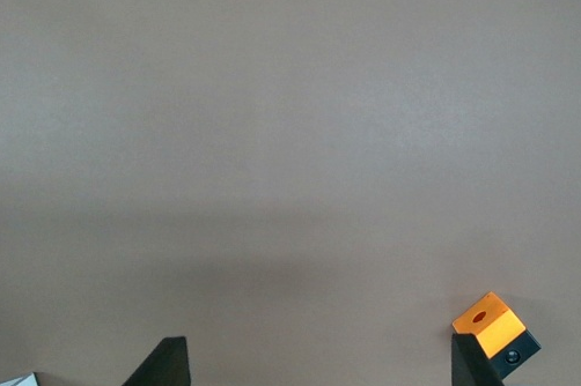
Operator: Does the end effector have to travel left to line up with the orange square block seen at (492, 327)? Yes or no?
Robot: No.
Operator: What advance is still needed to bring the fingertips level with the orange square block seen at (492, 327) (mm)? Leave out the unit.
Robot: 365
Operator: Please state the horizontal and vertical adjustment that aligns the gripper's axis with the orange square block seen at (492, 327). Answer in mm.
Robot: 189 right / 165 down
